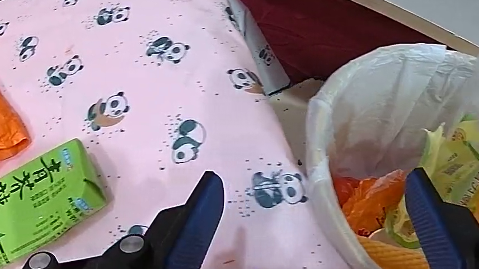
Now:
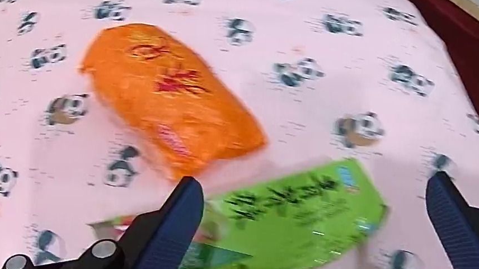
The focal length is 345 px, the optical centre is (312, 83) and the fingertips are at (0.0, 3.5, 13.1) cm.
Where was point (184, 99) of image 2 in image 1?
out of view
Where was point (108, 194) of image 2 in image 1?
out of view
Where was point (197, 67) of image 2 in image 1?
out of view
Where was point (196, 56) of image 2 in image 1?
out of view
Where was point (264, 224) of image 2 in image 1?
[10, 207]
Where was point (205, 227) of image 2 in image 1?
out of view
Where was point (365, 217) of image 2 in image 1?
[75, 192]
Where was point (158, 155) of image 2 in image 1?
out of view
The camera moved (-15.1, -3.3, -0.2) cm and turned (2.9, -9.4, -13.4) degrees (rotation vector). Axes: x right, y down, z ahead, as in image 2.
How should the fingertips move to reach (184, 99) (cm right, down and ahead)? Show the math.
In image 1: out of view, so can't triangulate
Depth ≈ 19.9 cm
Right of the camera ≈ -7.7 cm
Down from the camera ≈ 1.0 cm
Offset = (right, down, depth) − fingertips = (-7.7, 1.0, 19.9) − (0.0, 3.5, 13.1) = (-7.7, -2.5, 6.8) cm
Between the fingers? no
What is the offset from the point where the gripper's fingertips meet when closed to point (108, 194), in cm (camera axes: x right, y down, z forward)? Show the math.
In image 1: out of view, so can't triangulate
Depth ≈ 17.6 cm
Right of the camera ≈ -12.4 cm
Down from the camera ≈ 6.8 cm
Offset = (right, down, depth) − fingertips = (-12.4, 6.8, 17.6) − (0.0, 3.5, 13.1) = (-12.4, 3.3, 4.5) cm
Between the fingers? no
